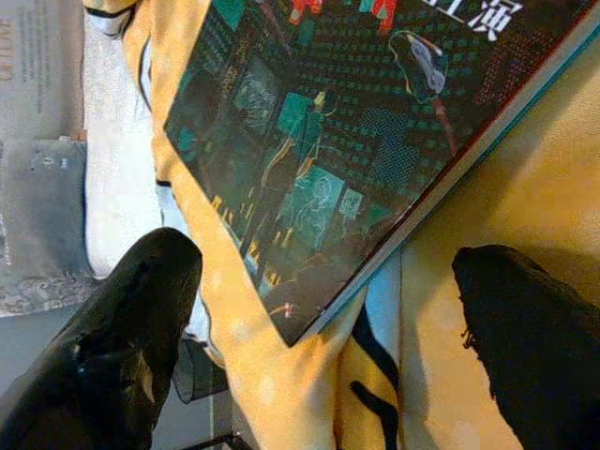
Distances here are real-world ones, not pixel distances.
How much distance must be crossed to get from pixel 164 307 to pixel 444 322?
0.268ft

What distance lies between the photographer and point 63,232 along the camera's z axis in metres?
1.00

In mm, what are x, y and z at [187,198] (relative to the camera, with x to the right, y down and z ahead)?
(-67, -14, 226)

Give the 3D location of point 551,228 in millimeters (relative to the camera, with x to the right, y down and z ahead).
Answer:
(63, 2, 94)

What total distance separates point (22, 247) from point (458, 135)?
1.18 m

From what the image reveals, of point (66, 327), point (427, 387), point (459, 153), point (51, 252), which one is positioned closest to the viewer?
point (66, 327)

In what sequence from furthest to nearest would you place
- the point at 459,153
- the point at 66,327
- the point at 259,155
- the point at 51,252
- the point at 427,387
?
the point at 51,252
the point at 259,155
the point at 427,387
the point at 459,153
the point at 66,327

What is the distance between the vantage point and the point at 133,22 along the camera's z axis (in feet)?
0.97

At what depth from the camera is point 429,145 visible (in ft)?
0.32

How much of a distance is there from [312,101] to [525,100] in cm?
6.9

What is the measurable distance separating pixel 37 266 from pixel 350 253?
113.8 centimetres

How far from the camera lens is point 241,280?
180 millimetres

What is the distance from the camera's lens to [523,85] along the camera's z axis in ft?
0.26

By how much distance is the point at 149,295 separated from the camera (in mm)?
71

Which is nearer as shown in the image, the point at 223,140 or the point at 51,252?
the point at 223,140

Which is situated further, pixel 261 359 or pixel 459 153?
pixel 261 359

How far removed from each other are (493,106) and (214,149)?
13.5 cm

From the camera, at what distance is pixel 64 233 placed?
1003 millimetres

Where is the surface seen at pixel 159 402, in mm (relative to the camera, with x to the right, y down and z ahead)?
(-27, 35, 72)

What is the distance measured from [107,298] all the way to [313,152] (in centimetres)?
8.5

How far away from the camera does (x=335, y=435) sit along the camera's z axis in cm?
13.7

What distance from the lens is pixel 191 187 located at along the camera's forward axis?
0.22 meters

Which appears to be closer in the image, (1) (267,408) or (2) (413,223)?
(2) (413,223)
